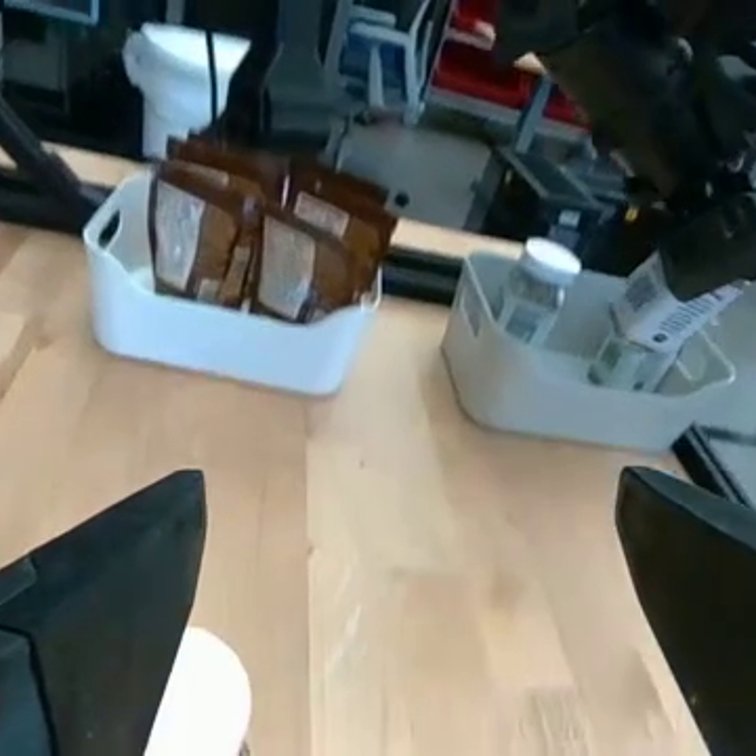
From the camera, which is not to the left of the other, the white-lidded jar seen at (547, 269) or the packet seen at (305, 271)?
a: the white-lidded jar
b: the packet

a

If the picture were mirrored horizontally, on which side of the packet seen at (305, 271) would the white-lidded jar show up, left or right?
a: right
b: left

b

